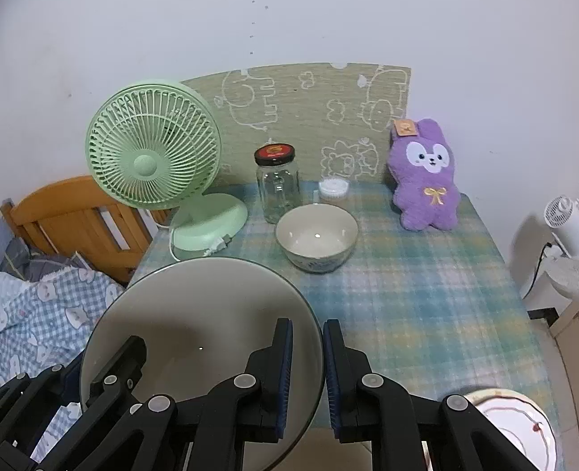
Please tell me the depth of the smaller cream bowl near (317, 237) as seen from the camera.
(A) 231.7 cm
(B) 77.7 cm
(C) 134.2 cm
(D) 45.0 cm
D
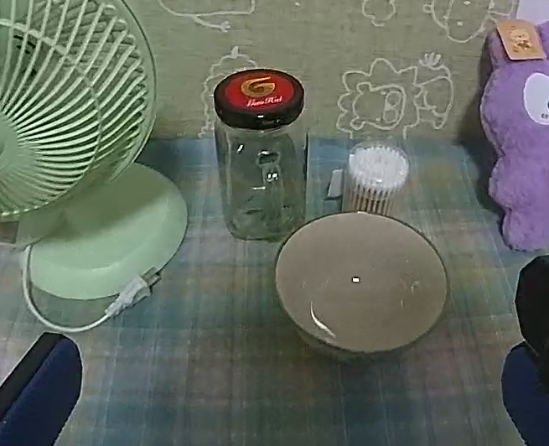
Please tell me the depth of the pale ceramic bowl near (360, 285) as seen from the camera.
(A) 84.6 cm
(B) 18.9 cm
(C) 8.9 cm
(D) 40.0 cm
D
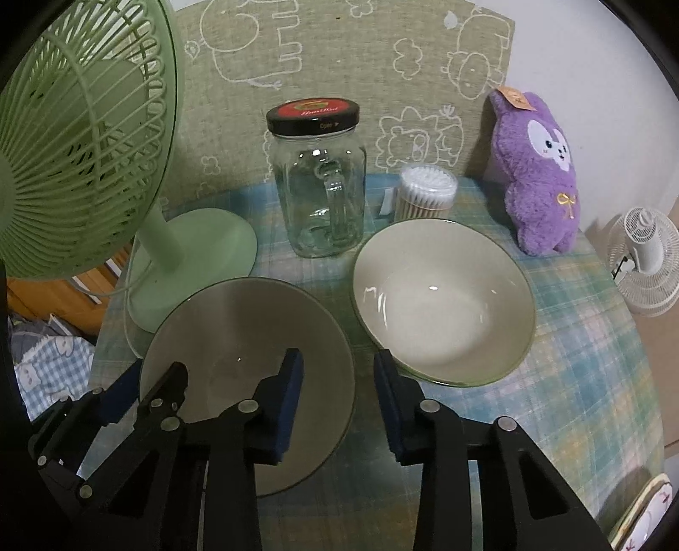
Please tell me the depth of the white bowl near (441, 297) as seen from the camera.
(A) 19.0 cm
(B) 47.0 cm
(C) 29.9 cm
A
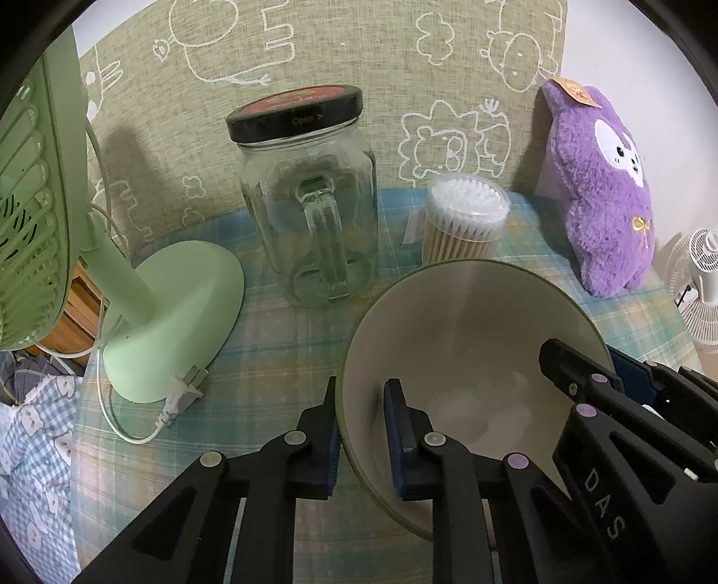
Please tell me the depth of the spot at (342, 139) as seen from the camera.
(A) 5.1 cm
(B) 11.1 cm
B
